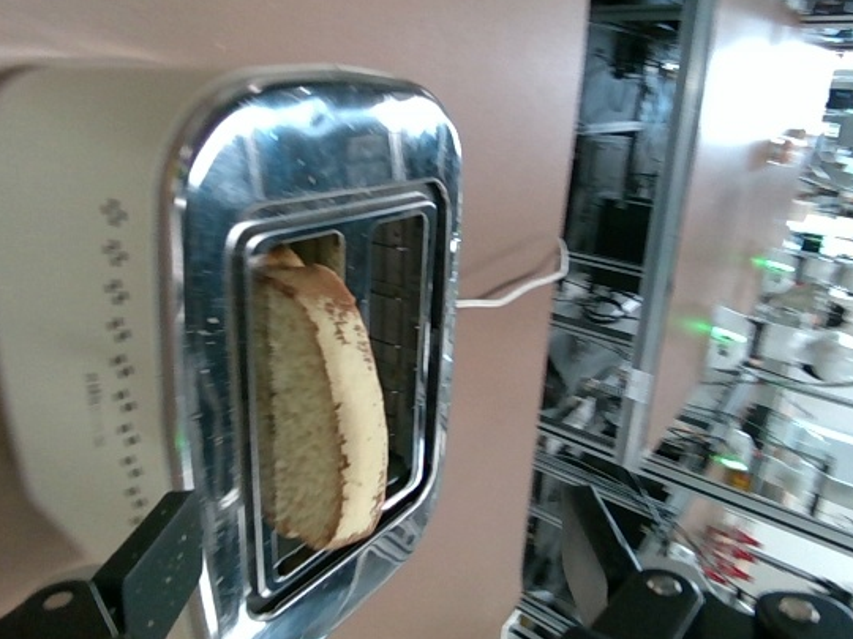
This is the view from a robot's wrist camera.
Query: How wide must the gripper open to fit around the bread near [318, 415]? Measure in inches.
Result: Around 1.7 in.
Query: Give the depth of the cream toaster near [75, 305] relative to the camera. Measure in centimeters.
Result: Around 21.6 cm.
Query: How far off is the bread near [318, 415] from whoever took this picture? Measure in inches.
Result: Around 8.1 in.
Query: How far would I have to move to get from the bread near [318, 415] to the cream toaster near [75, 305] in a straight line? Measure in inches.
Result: Around 3.8 in.
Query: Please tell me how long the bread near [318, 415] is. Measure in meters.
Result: Around 0.102 m.
